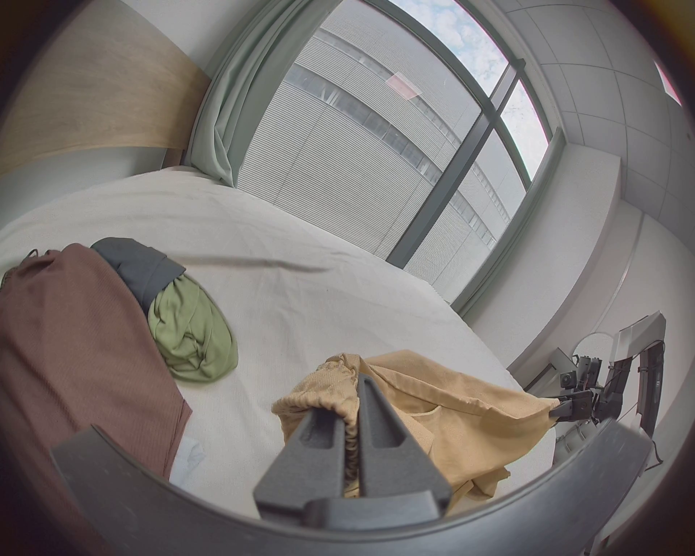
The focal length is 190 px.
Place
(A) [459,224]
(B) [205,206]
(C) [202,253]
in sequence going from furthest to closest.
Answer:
(A) [459,224]
(B) [205,206]
(C) [202,253]

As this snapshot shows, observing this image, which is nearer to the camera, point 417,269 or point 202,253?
point 202,253

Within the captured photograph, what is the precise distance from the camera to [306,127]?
0.86m

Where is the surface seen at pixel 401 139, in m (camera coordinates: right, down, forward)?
(0.372, -0.940, 1.065)

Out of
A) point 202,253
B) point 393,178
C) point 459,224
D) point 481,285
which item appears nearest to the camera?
point 202,253

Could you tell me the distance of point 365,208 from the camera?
1.25 meters

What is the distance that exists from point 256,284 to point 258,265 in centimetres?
7.1

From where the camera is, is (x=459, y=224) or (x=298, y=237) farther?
(x=459, y=224)

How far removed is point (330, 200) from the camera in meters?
1.14

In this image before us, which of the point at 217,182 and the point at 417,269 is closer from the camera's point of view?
the point at 217,182

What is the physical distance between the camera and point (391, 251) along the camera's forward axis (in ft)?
4.96

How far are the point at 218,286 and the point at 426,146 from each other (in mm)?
1531

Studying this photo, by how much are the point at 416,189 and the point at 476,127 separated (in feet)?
2.65

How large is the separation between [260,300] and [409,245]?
1.30 metres

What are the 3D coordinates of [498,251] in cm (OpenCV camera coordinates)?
(154.9, -28.0, 159.0)

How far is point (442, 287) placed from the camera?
5.822ft

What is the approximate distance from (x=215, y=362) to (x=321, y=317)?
0.23 m

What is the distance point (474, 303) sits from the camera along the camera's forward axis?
1.79 metres

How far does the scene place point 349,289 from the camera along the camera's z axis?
585 mm

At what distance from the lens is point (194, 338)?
171 millimetres

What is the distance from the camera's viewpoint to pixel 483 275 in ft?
5.53

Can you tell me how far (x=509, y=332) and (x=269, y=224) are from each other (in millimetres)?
2166

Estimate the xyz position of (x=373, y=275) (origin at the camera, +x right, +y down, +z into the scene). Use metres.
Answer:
(0.120, -0.014, 0.851)
